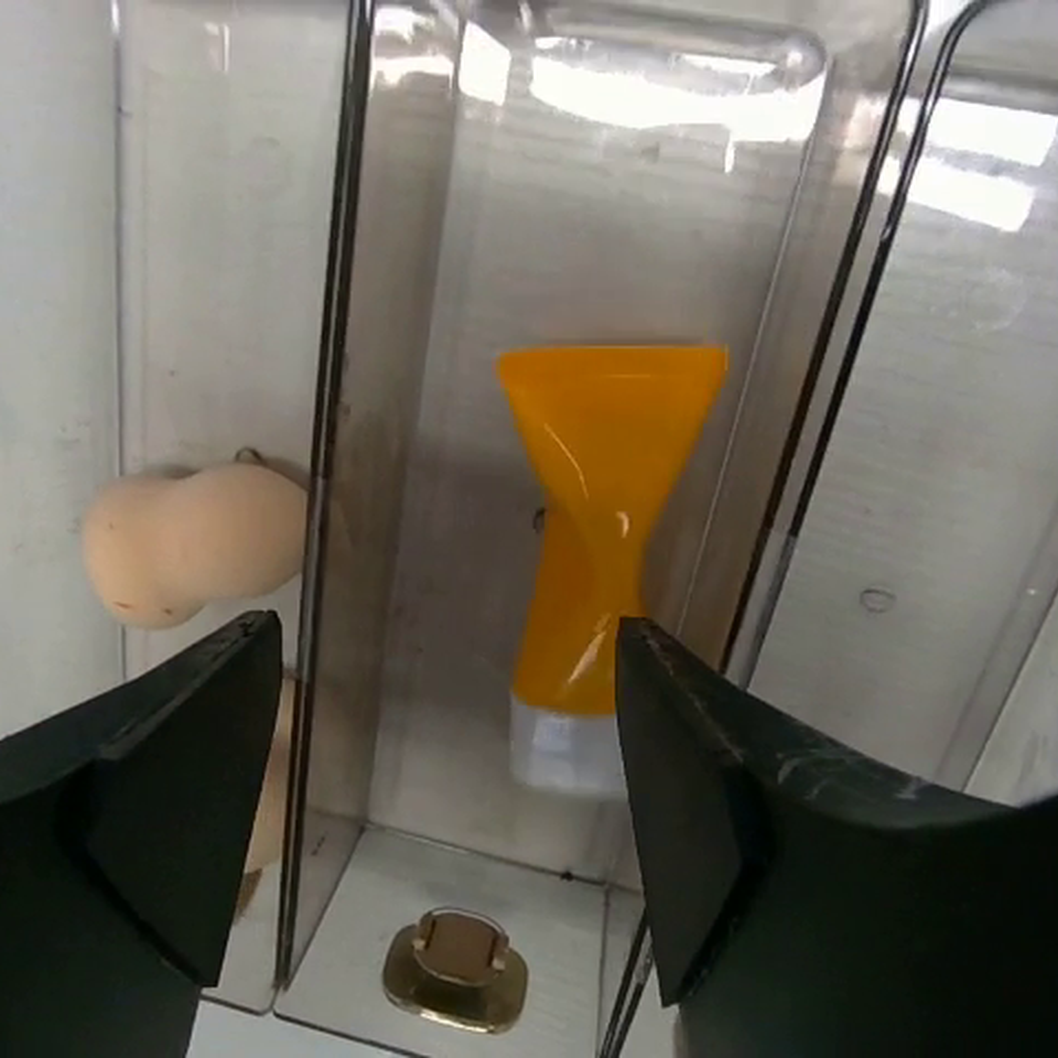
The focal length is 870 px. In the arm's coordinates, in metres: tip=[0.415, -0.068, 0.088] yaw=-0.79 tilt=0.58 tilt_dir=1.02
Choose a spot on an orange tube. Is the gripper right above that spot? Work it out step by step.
Orange tube: at (602, 530)
Spot straight below the gripper: (500, 515)
Offset right in the image ≈ 0.026 m
Offset up in the image ≈ 0.011 m
Image right, in the arm's axes = (cos(yaw), sin(yaw)) = (cos(-0.79), sin(-0.79)) = (0.704, -0.710)
Image up, in the arm's axes = (-sin(yaw), cos(yaw)) = (0.710, 0.704)
Move = offset right * image right + offset up * image up = 0.026 * (0.704, -0.710) + 0.011 * (0.710, 0.704) = (0.026, -0.011) m
Target = tip + move = (0.415, -0.068) + (0.026, -0.011) = (0.441, -0.079) m
Distance to move = sqrt(0.026^2 + (-0.011)^2) = 0.028 m
Lined up (within 0.02 m)? 0.028 >= 0.02, so no
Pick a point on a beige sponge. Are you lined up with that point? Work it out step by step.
Beige sponge: at (184, 541)
Spot straight below the gripper: (500, 515)
Offset right in the image ≈ -0.066 m
Offset up in the image ≈ 0.001 m
Image right, in the arm's axes = (cos(yaw), sin(yaw)) = (cos(-0.79), sin(-0.79)) = (0.704, -0.710)
Image up, in the arm's axes = (-sin(yaw), cos(yaw)) = (0.710, 0.704)
Move = offset right * image right + offset up * image up = -0.066 * (0.704, -0.710) + 0.001 * (0.710, 0.704) = (-0.046, 0.048) m
Target = tip + move = (0.415, -0.068) + (-0.046, 0.048) = (0.369, -0.020) m
Distance to move = sqrt((-0.046)^2 + 0.048^2) = 0.066 m
Lined up (within 0.02 m)? 0.066 >= 0.02, so no
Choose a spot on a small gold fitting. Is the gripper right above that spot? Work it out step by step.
Small gold fitting: at (450, 970)
Spot straight below the gripper: (500, 515)
Offset right in the image ≈ -0.007 m
Offset up in the image ≈ -0.112 m
Image right, in the arm's axes = (cos(yaw), sin(yaw)) = (cos(-0.79), sin(-0.79)) = (0.704, -0.710)
Image up, in the arm's axes = (-sin(yaw), cos(yaw)) = (0.710, 0.704)
Move = offset right * image right + offset up * image up = -0.007 * (0.704, -0.710) + (-0.112) * (0.710, 0.704) = (-0.084, -0.074) m
Target = tip + move = (0.415, -0.068) + (-0.084, -0.074) = (0.331, -0.142) m
Distance to move = sqrt((-0.084)^2 + (-0.074)^2) = 0.112 m
Lined up (within 0.02 m)? 0.112 >= 0.02, so no
